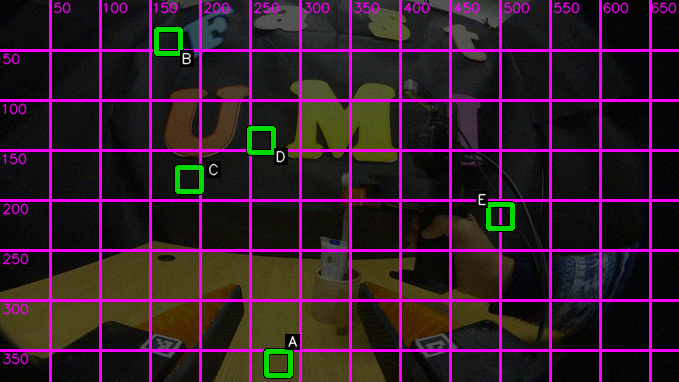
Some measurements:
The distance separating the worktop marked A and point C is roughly 624 millimetres.
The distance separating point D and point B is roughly 686 millimetres.
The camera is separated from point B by 584 millimetres.
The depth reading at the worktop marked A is 208 millimetres.
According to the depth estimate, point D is 668 millimetres from the camera.
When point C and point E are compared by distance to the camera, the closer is point C.
